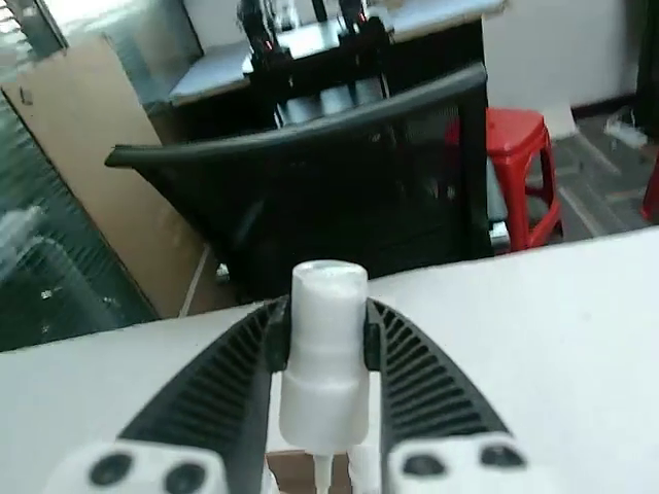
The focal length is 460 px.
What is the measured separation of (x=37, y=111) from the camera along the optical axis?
3.505 ft

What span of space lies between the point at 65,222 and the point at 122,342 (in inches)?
27.29

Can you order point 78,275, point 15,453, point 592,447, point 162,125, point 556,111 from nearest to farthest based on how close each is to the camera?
point 592,447 → point 15,453 → point 78,275 → point 162,125 → point 556,111

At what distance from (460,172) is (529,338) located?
279mm

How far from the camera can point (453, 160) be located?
2.037ft

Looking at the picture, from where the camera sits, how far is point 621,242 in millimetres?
518

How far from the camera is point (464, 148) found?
59.9cm

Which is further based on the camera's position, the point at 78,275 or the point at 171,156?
the point at 78,275

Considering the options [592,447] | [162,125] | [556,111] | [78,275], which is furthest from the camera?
[556,111]

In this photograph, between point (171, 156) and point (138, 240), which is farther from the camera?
point (138, 240)

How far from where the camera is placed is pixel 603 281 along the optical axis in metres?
0.48

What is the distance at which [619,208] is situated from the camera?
5.535 feet

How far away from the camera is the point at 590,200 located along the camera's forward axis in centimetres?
176.4

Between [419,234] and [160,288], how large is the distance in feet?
3.03

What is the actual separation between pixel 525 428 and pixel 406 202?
0.36 meters

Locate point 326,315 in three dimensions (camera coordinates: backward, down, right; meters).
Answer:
(-0.128, 0.019, -0.003)

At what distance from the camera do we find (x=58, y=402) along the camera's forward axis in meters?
0.53

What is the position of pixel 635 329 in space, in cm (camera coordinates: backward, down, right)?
(-42.4, 7.5, 27.1)

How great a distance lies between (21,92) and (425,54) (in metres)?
1.29

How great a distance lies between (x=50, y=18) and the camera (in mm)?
1211

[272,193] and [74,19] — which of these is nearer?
[272,193]

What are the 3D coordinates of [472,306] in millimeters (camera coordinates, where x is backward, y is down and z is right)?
(-495, 63, 143)

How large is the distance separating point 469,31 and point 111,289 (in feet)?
4.79
